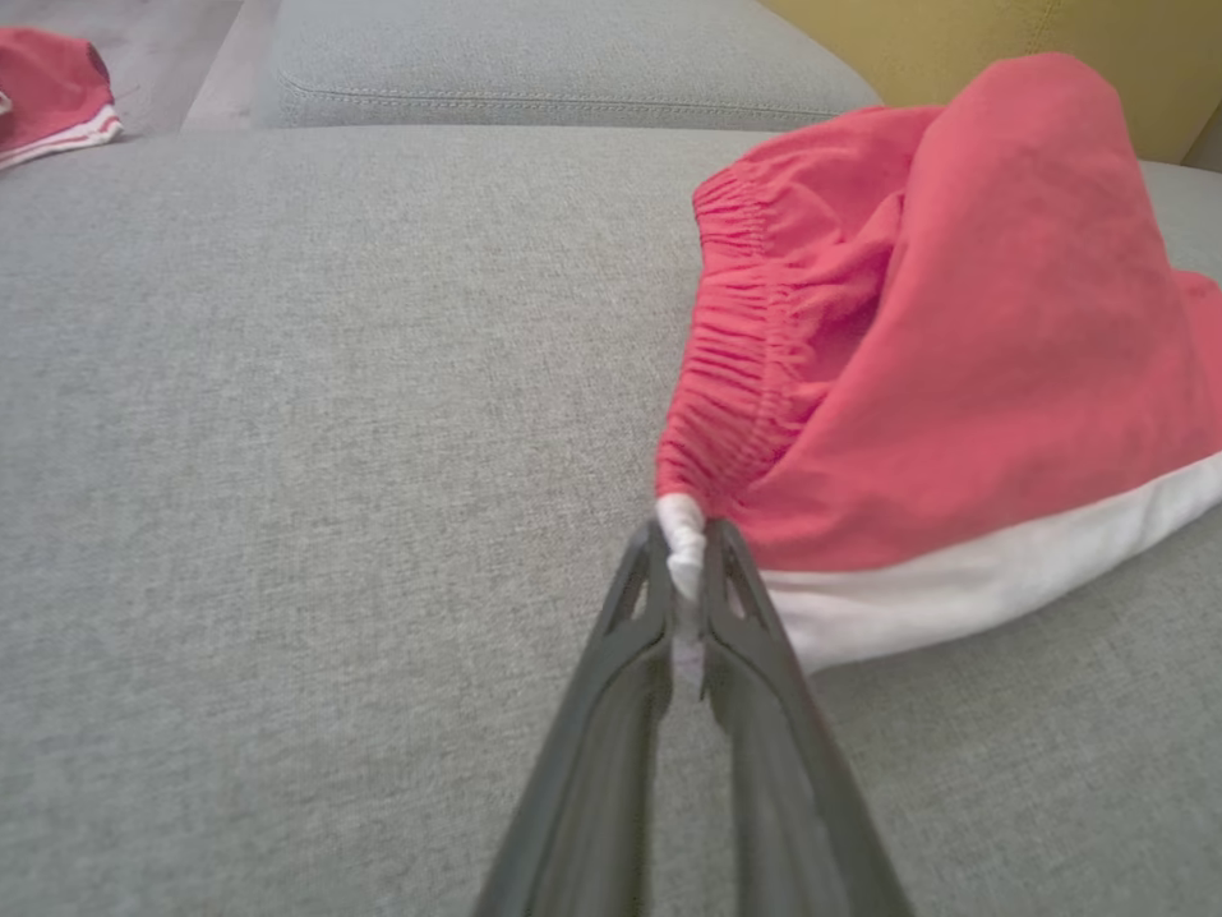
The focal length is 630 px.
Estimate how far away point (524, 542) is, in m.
0.135
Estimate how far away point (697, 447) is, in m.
0.117
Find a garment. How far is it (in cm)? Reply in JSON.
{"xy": [982, 397], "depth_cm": 13.9}
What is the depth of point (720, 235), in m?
0.163
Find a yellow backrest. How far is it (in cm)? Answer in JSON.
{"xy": [1170, 46], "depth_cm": 52.6}
